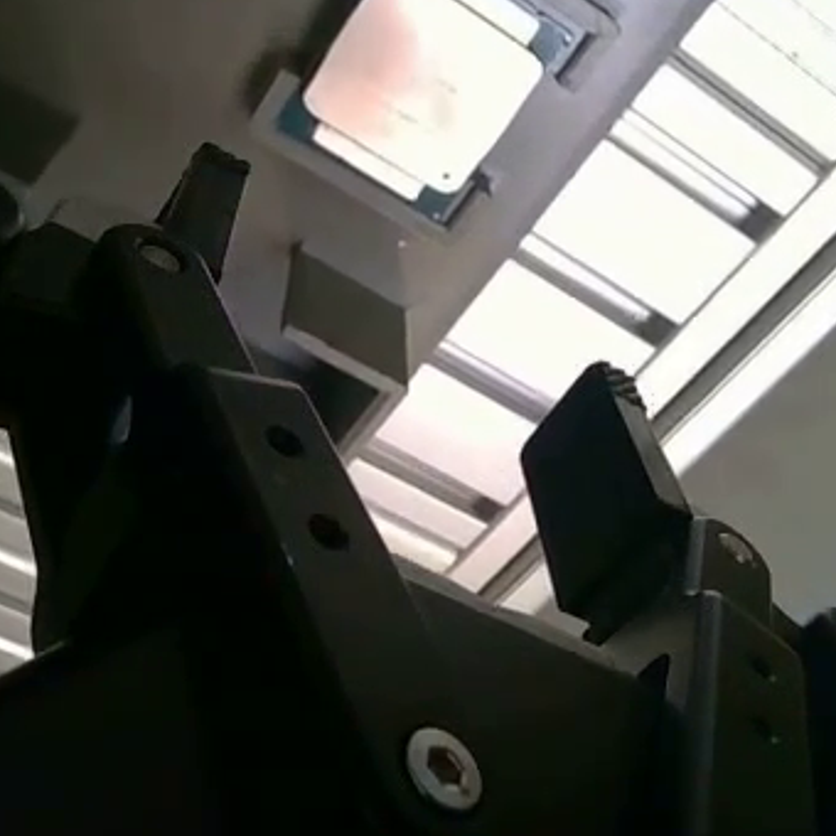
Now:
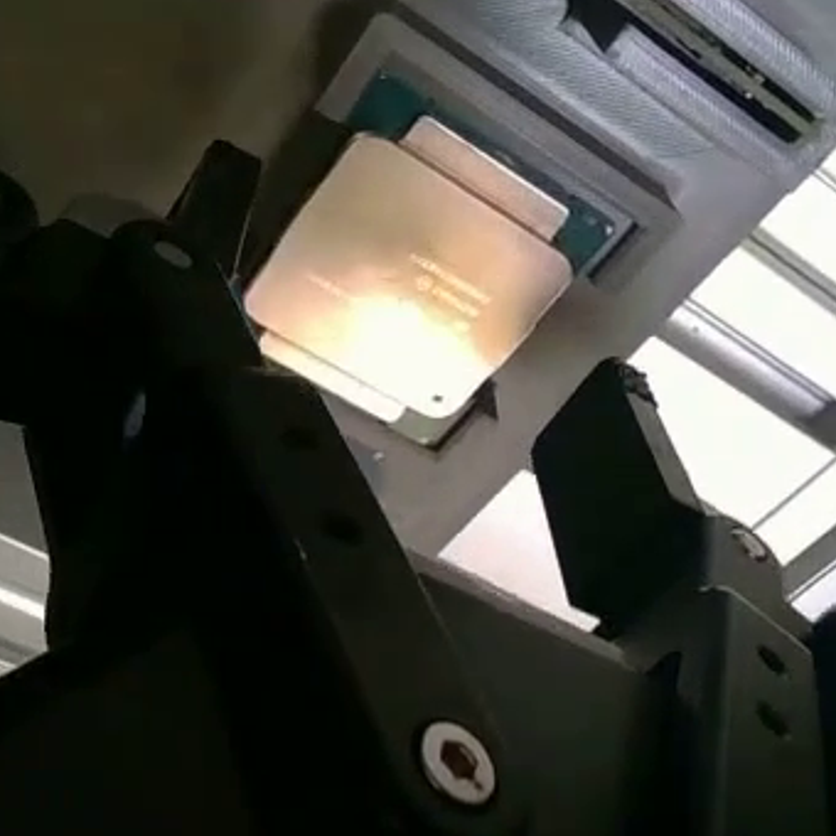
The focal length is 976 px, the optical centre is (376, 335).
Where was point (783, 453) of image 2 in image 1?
[714, 247]
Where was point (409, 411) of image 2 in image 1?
[426, 189]
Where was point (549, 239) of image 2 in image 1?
[526, 44]
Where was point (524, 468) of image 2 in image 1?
[514, 253]
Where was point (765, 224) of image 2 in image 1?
[686, 45]
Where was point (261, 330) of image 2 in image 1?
[316, 125]
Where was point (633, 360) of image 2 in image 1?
[594, 163]
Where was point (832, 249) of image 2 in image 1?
[740, 67]
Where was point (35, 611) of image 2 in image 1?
hidden
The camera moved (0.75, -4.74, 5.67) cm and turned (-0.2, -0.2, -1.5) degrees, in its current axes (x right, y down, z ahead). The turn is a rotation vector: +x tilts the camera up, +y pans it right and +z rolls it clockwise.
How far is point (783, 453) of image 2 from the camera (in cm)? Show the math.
Same point in image 1: (714, 247)
Lens distortion: small
With the camera's turn undone = (714, 247) rotated by (0.2, 0.2, 1.5) degrees = (720, 252)
Disparity in y = 252 − 453 = -201 px
Pixels from centre = 252 − 335 = -83 px
Depth = (focal length × move down − pixels from centre × move ahead) / disparity = (976 × (-4.74) − (-83) × 5.67) / (-201) = (-4626.24 − (-470.61)) / (-201) = -4155.63 / (-201) = 20.7 cm
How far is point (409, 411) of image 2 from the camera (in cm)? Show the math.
Same point in image 1: (426, 189)
Lens distortion: small
With the camera's turn undone = (426, 189) rotated by (0.2, 0.2, 1.5) degrees = (433, 187)
Disparity in y = 187 − 411 = -224 px
Pixels from centre = 187 − 335 = -148 px
Depth = (focal length × move down − pixels from centre × move ahead) / disparity = (976 × (-4.74) − (-148) × 5.67) / (-224) = (-4626.24 − (-839.16)) / (-224) = -3787.08 / (-224) = 16.9 cm
